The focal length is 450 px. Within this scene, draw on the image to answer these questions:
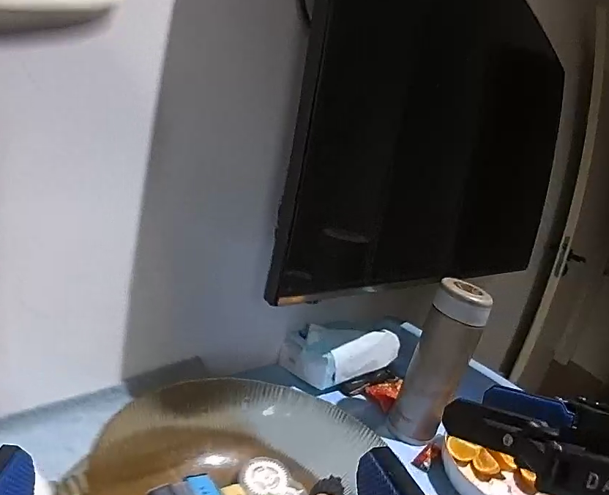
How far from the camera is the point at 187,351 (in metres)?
0.484

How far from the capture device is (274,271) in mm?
406

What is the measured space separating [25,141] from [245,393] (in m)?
0.307

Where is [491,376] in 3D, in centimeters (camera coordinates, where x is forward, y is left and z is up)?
(59.3, -27.8, -16.8)

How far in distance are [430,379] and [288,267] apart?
23.3cm

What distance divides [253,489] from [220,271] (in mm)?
230

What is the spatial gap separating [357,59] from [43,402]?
17.41 inches

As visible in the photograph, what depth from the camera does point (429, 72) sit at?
46.5cm

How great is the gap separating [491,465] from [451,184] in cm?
34.9

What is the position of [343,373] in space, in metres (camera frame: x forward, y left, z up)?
(0.571, -0.054, -0.161)

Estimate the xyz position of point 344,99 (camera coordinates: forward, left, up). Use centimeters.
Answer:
(38.2, -4.0, 13.0)

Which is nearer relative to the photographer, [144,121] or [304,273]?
[144,121]

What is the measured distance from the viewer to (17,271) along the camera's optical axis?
316mm

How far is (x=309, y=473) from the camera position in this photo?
41.2cm

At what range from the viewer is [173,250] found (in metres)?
0.427

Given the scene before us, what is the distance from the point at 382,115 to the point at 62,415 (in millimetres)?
436

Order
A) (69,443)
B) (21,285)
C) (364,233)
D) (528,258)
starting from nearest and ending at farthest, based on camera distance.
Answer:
(21,285), (69,443), (364,233), (528,258)

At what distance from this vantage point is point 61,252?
0.342 meters

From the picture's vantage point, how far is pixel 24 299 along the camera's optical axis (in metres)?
0.327

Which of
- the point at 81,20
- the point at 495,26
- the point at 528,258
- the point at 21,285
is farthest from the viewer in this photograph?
the point at 528,258

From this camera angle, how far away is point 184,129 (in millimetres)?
393

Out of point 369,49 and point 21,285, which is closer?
point 21,285

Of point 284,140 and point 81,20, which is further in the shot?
point 284,140
